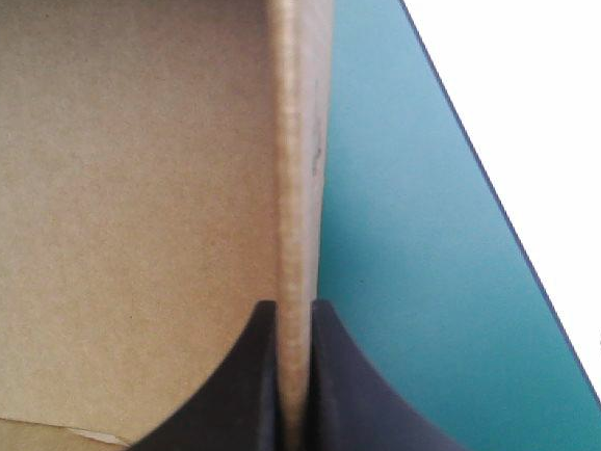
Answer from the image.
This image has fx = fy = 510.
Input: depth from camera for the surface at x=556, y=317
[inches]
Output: 10.1 in
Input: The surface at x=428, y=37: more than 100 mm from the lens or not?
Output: Yes
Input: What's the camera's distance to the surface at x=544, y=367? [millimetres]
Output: 256 mm
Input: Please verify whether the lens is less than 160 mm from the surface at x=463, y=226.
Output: No
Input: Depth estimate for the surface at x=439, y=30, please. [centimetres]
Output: 25.1 cm
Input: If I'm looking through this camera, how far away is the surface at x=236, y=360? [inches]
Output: 3.6 in
